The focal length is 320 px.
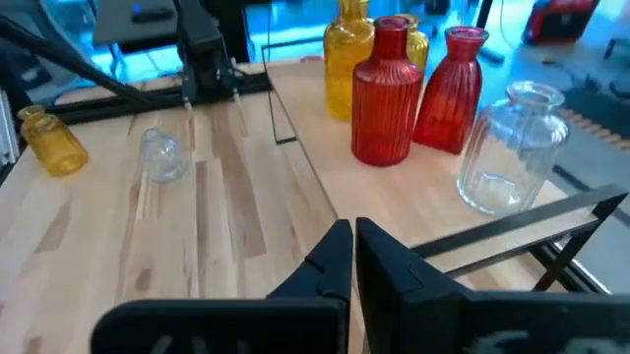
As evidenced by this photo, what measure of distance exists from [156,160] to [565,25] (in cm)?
416.0

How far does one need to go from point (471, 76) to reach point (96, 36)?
1.058m

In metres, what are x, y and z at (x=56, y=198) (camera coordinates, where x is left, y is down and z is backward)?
(0.425, 0.032, -0.507)

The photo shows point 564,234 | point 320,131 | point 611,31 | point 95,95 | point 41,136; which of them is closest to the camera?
point 564,234

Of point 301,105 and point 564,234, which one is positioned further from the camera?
point 301,105

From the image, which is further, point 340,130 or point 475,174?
point 340,130

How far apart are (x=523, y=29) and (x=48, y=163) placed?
4.170 meters

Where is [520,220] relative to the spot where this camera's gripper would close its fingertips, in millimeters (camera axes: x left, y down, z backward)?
(-127, 11, -110)

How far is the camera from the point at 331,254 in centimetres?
7.8

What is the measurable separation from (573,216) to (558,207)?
0.048 metres

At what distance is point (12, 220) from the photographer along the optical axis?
0.473 m

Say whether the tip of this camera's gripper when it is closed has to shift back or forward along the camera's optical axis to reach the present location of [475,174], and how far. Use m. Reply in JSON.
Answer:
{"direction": "forward", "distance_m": 0.149}

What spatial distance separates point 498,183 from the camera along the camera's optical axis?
9.67 inches

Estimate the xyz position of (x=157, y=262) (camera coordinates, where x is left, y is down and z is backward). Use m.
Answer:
(0.213, 0.109, -0.412)

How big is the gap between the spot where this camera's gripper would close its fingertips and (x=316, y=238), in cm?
33.2

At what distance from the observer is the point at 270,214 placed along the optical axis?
1.535ft

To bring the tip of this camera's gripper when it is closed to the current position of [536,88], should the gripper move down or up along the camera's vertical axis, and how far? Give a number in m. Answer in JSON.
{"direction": "up", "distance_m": 0.084}

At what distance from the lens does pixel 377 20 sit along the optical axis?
10.28 inches

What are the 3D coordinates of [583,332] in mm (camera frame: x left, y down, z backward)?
(-29, 17, -36)

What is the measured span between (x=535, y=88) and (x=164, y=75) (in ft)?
2.800

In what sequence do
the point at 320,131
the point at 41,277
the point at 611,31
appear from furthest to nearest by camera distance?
the point at 611,31 → the point at 41,277 → the point at 320,131

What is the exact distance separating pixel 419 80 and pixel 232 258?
0.308 m

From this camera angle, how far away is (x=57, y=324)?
354mm

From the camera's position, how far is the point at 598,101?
2391 millimetres

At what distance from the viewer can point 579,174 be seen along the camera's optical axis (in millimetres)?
1797

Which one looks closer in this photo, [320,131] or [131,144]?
[320,131]

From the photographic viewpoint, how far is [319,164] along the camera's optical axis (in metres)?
0.321
